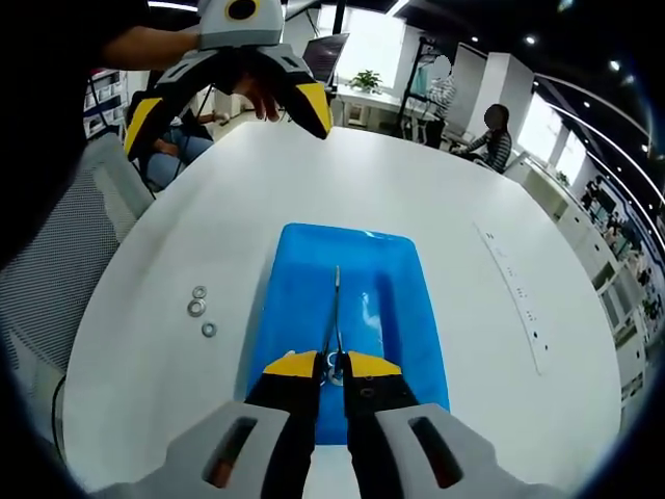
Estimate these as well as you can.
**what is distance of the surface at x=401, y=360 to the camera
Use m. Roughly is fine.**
0.16 meters

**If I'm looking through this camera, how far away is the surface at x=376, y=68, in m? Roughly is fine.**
2.75 meters

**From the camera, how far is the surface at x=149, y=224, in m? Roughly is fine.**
0.24 meters

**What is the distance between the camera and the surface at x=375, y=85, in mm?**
2329 millimeters

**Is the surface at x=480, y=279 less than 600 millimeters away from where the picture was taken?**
Yep

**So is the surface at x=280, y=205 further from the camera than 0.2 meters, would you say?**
Yep

